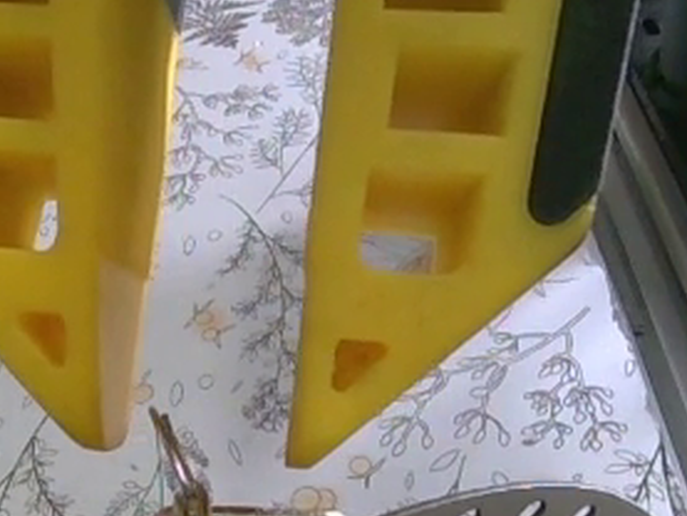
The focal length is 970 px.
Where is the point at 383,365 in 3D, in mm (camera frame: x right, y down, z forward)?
(4, 10, 96)

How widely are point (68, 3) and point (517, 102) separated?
0.042m

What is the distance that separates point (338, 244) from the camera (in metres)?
0.092

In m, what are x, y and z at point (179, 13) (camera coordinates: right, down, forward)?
(-0.023, -0.035, 0.137)

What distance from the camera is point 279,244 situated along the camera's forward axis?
1.265 ft

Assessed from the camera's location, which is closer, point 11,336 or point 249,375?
point 11,336

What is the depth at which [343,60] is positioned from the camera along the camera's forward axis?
3.46 inches

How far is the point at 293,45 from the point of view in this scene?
19.81 inches

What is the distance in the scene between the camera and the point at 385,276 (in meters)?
0.093

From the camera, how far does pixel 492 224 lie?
9.2cm

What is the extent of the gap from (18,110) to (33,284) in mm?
20

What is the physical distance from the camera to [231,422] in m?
0.318

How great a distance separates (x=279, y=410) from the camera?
321mm

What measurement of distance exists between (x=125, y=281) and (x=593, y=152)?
0.050 m

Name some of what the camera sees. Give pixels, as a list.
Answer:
- thin wire keyring [184, 497]

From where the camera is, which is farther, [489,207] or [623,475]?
[623,475]
